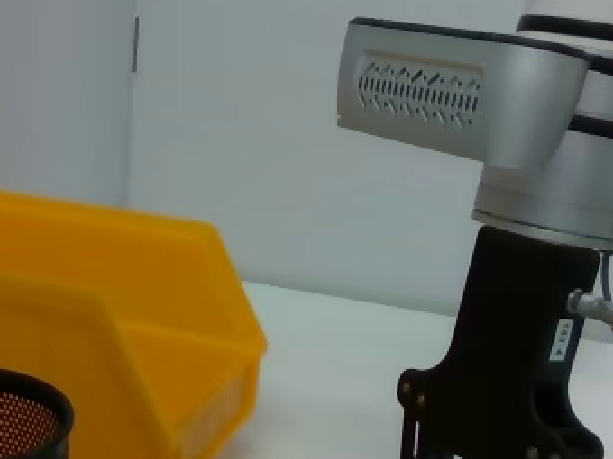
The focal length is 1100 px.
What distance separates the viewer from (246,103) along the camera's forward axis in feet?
2.894

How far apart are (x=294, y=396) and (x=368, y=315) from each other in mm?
184

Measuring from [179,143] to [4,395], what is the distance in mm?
530

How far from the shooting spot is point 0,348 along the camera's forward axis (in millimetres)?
460

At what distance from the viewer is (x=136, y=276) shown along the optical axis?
0.576m

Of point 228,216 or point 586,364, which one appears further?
point 228,216

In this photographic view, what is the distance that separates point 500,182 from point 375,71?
2.41 inches

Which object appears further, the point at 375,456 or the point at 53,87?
the point at 53,87

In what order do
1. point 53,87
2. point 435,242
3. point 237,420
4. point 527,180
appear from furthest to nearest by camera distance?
point 435,242, point 53,87, point 237,420, point 527,180

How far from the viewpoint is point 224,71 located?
881 millimetres

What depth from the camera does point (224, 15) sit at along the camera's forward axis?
0.871 meters

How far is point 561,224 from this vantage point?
0.403m

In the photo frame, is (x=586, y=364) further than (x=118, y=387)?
Yes

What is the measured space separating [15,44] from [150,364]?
0.832 ft

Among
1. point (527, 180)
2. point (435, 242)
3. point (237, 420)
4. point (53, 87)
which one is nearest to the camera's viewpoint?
point (527, 180)

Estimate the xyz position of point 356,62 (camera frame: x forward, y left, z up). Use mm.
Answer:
(418, -18, 63)

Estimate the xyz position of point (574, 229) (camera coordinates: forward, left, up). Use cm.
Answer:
(40.3, -9.4, 0.0)

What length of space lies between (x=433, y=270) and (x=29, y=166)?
32.6 centimetres

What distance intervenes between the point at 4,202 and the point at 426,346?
1.102 ft

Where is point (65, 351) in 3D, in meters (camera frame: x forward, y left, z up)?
(0.452, 0.101, -0.051)

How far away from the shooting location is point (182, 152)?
904mm

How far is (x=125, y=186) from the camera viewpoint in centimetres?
92.2

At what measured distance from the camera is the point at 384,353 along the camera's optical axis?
0.765 metres
